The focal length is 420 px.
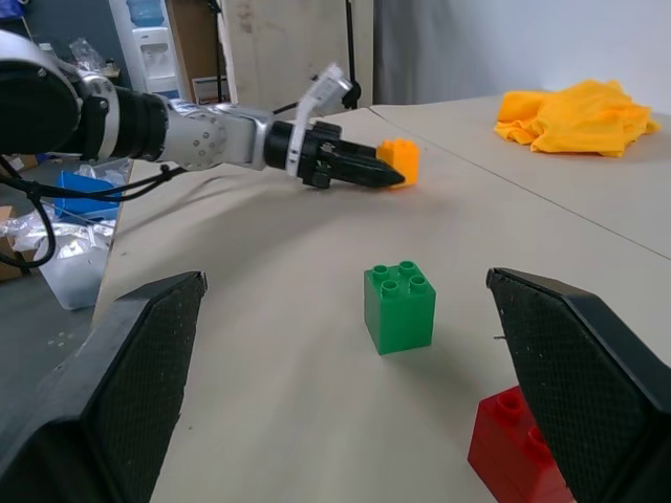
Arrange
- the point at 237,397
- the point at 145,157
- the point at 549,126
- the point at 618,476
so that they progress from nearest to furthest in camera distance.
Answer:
the point at 618,476 → the point at 237,397 → the point at 145,157 → the point at 549,126

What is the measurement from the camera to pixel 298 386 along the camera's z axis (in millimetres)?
216

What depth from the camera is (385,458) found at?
0.578 feet

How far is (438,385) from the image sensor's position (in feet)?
0.688

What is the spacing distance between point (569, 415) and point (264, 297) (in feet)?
0.761

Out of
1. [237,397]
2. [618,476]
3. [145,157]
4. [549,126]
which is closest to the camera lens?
[618,476]

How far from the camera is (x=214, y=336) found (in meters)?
0.253

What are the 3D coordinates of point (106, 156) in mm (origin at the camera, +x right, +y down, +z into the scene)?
(-183, -77, 336)

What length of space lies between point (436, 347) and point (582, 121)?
45.9 cm

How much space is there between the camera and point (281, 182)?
1.553 feet

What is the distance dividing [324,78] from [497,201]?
0.670 ft

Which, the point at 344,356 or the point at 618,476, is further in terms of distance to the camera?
the point at 344,356

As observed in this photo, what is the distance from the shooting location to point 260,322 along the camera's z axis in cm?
26.3

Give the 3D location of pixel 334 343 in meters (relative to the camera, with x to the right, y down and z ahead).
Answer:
(0.003, 0.054, 0.242)

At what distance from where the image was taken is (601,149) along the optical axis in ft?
1.665

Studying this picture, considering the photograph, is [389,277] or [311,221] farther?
[311,221]

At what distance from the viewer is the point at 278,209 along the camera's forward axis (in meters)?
0.413

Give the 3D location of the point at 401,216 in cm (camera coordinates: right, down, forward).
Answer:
(6.7, -3.2, 38.5)

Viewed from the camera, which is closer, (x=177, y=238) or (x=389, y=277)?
(x=389, y=277)

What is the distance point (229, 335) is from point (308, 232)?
139 mm

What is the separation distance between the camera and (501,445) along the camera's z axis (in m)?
0.148

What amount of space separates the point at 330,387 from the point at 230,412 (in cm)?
5.2
